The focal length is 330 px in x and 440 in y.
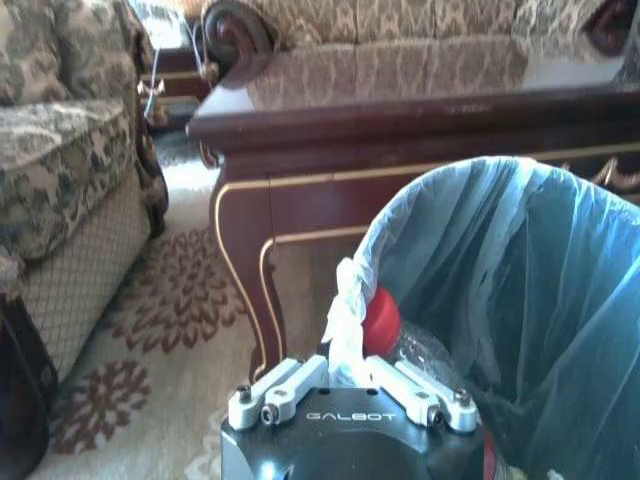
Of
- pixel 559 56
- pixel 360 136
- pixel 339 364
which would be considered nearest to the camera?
pixel 339 364

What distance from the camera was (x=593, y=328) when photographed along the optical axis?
0.811 feet

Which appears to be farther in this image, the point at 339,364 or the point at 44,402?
the point at 44,402

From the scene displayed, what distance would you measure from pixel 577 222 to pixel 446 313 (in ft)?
0.371

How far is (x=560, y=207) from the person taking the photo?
0.246m

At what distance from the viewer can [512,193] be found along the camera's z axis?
25.7 centimetres

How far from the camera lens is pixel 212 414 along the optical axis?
0.751 m

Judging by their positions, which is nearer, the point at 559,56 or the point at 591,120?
the point at 591,120

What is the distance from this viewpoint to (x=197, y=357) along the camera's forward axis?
0.893 metres

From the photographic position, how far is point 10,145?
70.6 cm

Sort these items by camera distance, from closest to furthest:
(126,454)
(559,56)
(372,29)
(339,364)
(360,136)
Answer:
(339,364), (360,136), (126,454), (559,56), (372,29)

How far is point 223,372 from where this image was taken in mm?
846

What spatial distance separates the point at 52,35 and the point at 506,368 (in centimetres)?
138.2

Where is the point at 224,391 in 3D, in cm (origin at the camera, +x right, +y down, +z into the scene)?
(-24.7, 27.2, 79.7)

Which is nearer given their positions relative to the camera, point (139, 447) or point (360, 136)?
point (360, 136)

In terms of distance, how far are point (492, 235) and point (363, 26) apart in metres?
2.151

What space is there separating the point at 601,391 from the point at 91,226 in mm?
1121

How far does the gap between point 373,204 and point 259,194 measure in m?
0.233

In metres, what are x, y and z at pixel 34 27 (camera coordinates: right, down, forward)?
(-0.875, -0.490, 0.973)

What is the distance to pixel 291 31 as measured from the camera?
176.6cm

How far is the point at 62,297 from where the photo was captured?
2.644 feet

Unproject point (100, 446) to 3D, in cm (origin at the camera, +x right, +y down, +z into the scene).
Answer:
(-49.6, 33.5, 71.0)

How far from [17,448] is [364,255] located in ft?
2.752
